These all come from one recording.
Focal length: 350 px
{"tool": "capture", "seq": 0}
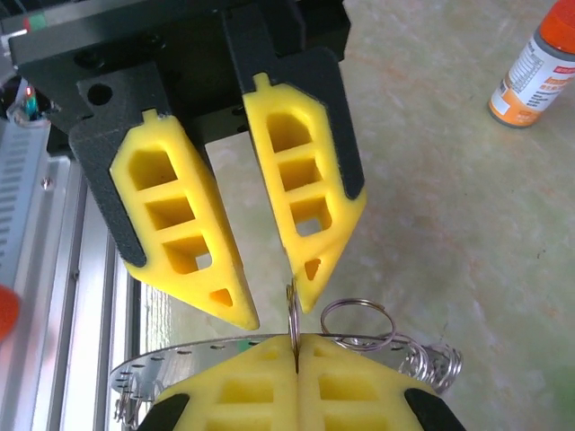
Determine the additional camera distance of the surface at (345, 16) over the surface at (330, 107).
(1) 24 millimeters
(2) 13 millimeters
1

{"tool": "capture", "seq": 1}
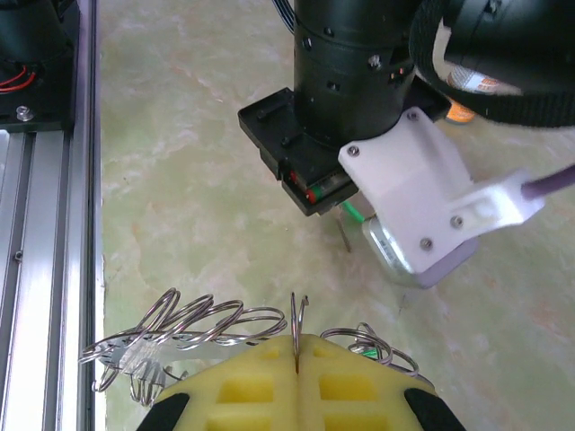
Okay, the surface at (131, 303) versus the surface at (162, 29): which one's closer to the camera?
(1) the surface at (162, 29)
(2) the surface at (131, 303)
2

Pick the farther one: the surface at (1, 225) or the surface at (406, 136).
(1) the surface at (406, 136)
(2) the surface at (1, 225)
2

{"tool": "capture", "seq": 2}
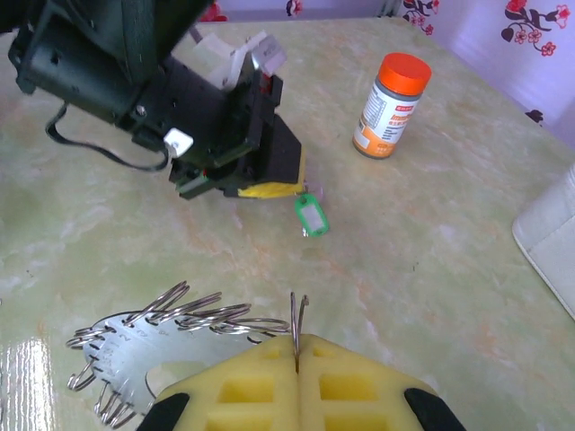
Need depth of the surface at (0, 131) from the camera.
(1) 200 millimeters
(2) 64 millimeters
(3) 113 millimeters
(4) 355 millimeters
4

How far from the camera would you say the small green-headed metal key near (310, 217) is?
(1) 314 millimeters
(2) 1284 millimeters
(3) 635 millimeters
1

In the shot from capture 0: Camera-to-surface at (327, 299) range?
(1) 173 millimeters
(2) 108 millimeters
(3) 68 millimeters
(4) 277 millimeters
4

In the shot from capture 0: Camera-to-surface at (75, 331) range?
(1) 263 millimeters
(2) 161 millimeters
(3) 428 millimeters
1

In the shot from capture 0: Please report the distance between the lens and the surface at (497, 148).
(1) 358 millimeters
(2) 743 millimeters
1

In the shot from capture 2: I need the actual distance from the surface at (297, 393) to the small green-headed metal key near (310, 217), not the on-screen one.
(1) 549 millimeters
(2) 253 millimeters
2

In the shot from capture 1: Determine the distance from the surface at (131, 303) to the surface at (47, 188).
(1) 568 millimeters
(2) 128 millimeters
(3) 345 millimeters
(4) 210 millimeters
2

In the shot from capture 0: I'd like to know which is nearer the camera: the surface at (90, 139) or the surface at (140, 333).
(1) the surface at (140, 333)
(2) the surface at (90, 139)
2

